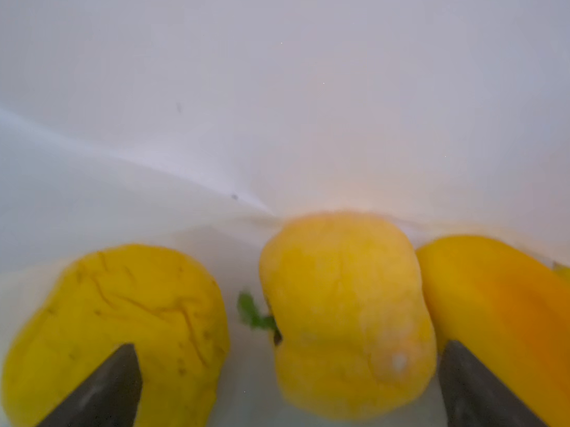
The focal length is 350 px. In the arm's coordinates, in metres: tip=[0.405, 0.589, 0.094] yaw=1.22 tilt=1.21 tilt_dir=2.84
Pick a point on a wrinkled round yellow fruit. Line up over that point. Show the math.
Wrinkled round yellow fruit: at (354, 354)
Where the gripper would land: (305, 410)
Offset right in the picture ≈ 0.021 m
Offset up in the picture ≈ 0.009 m
Picture right, in the arm's axes = (cos(yaw), sin(yaw)) = (cos(1.22), sin(1.22)) = (0.344, 0.939)
Picture up, in the arm's axes = (-sin(yaw), cos(yaw)) = (-0.939, 0.344)
Move = offset right · picture right + offset up · picture up = 0.021 · (0.344, 0.939) + 0.009 · (-0.939, 0.344) = (-0.001, 0.023) m
Target = tip + move = (0.405, 0.589) + (-0.001, 0.023) = (0.404, 0.612) m
Distance to move = √((-0.001)² + 0.023²) = 0.023 m
Lined up already (within 0.02 m)? 0.023 ≥ 0.02, so no
